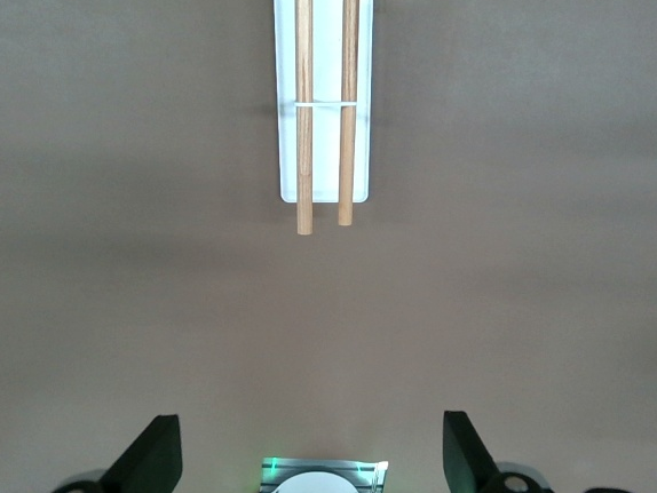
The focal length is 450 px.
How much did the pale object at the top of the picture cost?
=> I can't tell its price from the photo.
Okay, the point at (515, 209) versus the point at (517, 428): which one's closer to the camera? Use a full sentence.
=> In this photo, of the point at (515, 209) and the point at (517, 428), the one closer to the camera is the point at (515, 209).
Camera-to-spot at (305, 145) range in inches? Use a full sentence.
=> The spot at (305, 145) lies at roughly 15.7 inches from the camera.
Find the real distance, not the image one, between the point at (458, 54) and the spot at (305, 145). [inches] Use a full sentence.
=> The point at (458, 54) and the spot at (305, 145) sit about 9.2 inches from each other.
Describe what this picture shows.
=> Two wooden sticks lie over a pale, rounded-corner object on a plain grey-brown surface, with black gripper fingers and a shiny object with a white rounded part at the bottom edge.
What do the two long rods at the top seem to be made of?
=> Light brown wood
